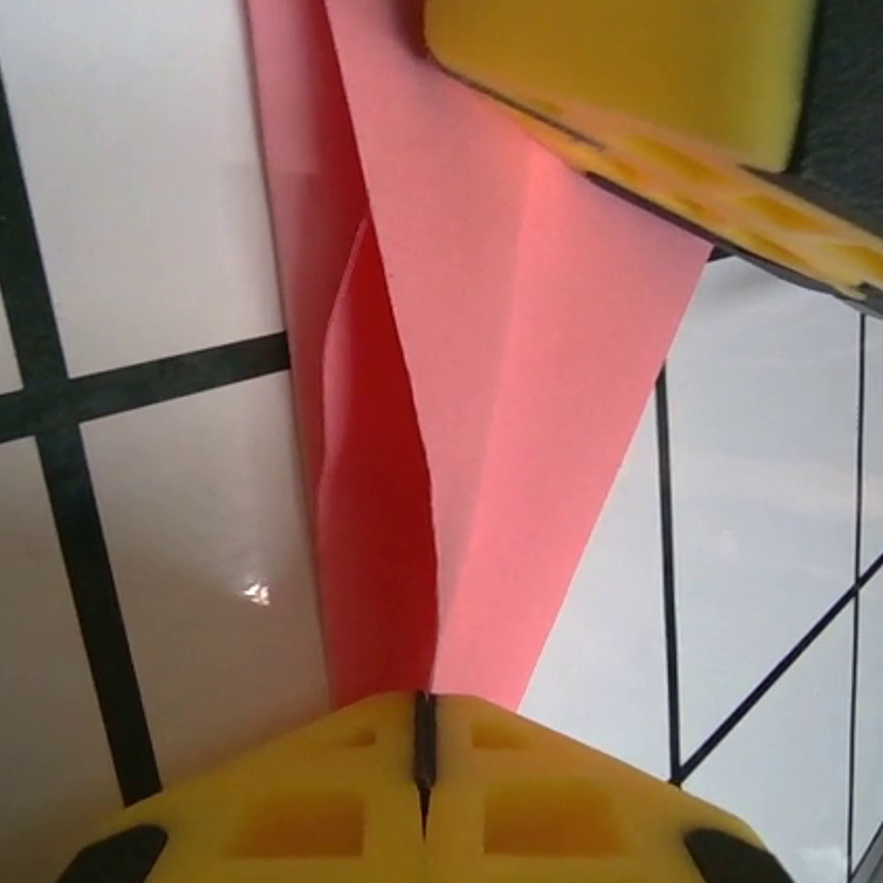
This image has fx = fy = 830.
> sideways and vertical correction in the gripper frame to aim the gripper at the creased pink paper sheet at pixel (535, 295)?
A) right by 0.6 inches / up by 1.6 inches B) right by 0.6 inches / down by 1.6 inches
A)
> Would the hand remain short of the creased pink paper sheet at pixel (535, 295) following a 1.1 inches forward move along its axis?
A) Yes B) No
A)
